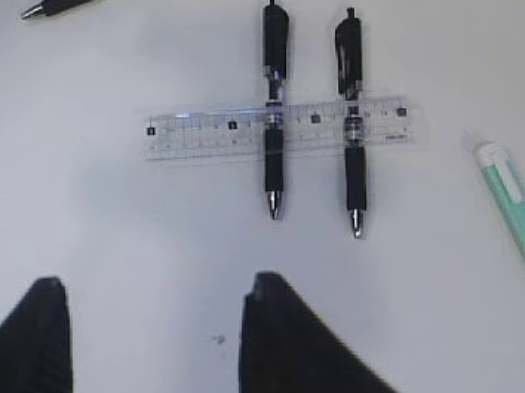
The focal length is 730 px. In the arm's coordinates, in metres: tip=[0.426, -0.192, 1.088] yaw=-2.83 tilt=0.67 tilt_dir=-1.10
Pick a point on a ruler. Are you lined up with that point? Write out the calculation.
Ruler: pixel (199, 132)
Where the gripper would land if lowered straight down: (208, 308)
Error right in the image ≈ -0.003 m
Error up in the image ≈ 0.106 m
Image right, in the arm's axes = (cos(yaw), sin(yaw)) = (cos(-2.83), sin(-2.83)) = (-0.952, -0.307)
Image up, in the arm's axes = (-sin(yaw), cos(yaw)) = (0.307, -0.952)
Move = error right · image right + error up · image up = -0.003 · (-0.952, -0.307) + 0.106 · (0.307, -0.952) = (0.035, -0.100) m
Goal = tip + move = (0.426, -0.192) + (0.035, -0.100) = (0.461, -0.292) m
Length of the move = √(0.035² + (-0.100)²) = 0.106 m
Lined up (within 0.02 m)? 0.106 ≥ 0.02, so no
